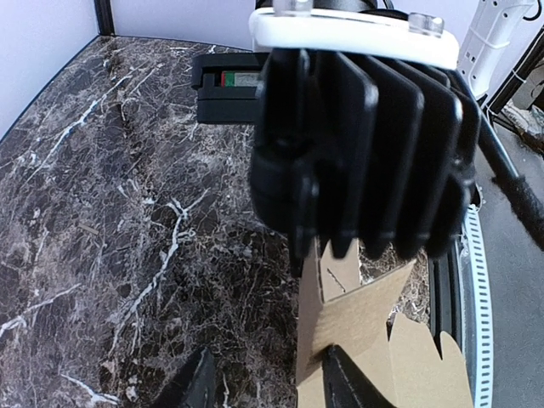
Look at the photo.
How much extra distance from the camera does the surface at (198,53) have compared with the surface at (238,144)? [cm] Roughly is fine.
11 cm
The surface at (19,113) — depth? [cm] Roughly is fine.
39 cm
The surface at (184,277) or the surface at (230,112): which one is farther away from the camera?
the surface at (184,277)
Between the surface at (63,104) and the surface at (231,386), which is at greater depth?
the surface at (63,104)
